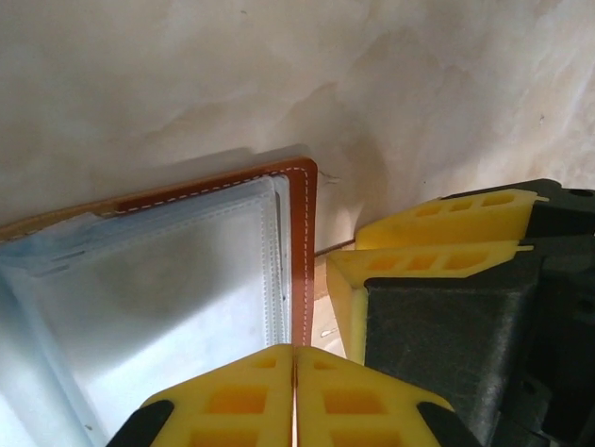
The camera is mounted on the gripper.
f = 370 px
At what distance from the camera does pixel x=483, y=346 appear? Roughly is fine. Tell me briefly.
Approximately 3 inches.
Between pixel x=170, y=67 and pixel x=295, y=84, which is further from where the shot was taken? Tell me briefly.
Farther: pixel x=295, y=84
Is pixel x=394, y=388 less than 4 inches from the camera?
Yes.
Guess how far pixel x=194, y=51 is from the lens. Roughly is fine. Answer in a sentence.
That's 3 inches.
